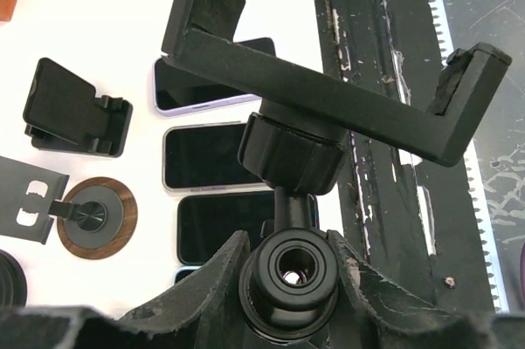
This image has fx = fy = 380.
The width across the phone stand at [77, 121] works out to 10.4 centimetres.
